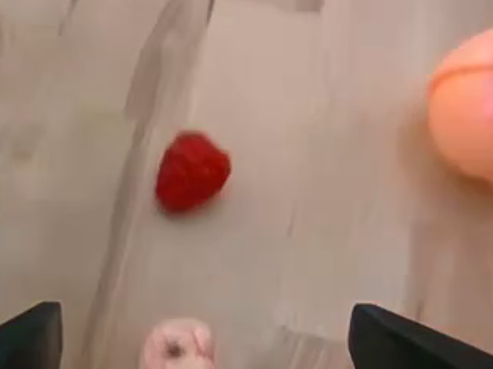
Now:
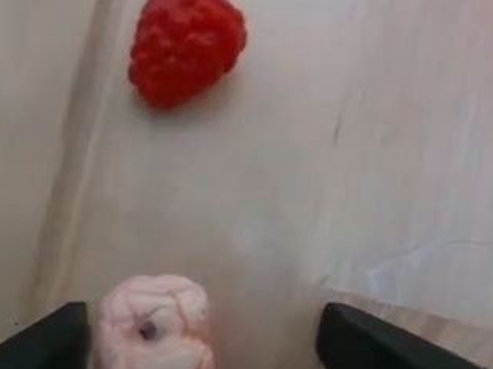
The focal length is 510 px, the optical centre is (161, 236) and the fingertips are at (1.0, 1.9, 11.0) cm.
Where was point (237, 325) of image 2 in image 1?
[226, 357]
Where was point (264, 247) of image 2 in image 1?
[245, 304]
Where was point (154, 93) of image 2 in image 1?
[174, 204]
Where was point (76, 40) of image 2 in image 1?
[117, 169]
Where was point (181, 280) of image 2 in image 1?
[196, 321]
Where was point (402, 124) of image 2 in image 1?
[331, 224]
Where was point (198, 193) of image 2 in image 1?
[202, 269]
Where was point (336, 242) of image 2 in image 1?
[291, 301]
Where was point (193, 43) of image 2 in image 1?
[199, 173]
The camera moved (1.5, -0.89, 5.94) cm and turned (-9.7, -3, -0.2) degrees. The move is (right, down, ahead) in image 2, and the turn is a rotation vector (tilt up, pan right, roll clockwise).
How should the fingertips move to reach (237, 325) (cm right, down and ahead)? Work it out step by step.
Match in image 1: (226, 357)
Lens distortion: small
Corrected for the turn = (226, 357) rotated by (9.7, 3, 0.2) degrees = (251, 269)
Shift in y = 269 - 325 = -56 px
Pixels from centre = 269 - 236 = 33 px
Depth = (focal length · move down - pixels from centre · move ahead) / shift = (510 · (-0.89) - 33 · 5.94) / (-56) = (-453.9 - 196.02) / (-56) = -649.92 / (-56) = 11.6 cm
Right of the camera = (x - centre x) · depth / focal length = (237 - 161) · 11.6 / 510 = 1.7 cm
Down from the camera = (y - centre y) · depth / focal length = (325 - 236) · 11.6 / 510 = 2.0 cm
From the fingertips = (right, down, depth) - fingertips = (1.7, 2.0, 11.6) - (1.0, 1.9, 11.0) = (0.7, 0.1, 0.6) cm
If I closed now, would that point be between the fingertips? maybe
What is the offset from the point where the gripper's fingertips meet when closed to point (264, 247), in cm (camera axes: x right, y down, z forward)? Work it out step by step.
Match in image 1: (245, 304)
Lens distortion: small
Corrected for the turn = (245, 304) rotated by (9.7, 3, 0.2) degrees = (272, 218)
Shift in y = 218 - 247 = -29 px
Pixels from centre = 218 - 236 = -18 px
Depth = (focal length · move down - pixels from centre · move ahead) / shift = (510 · (-0.89) - (-18) · 5.94) / (-29) = (-453.9 - (-106.92)) / (-29) = -346.98 / (-29) = 12.0 cm
Right of the camera = (x - centre x) · depth / focal length = (264 - 161) · 12.0 / 510 = 2.4 cm
Down from the camera = (y - centre y) · depth / focal length = (247 - 236) · 12.0 / 510 = 0.3 cm
From the fingertips = (right, down, depth) - fingertips = (2.4, 0.3, 12.0) - (1.0, 1.9, 11.0) = (1.4, -1.6, 1.0) cm
If I closed now, would that point be between the fingertips? no
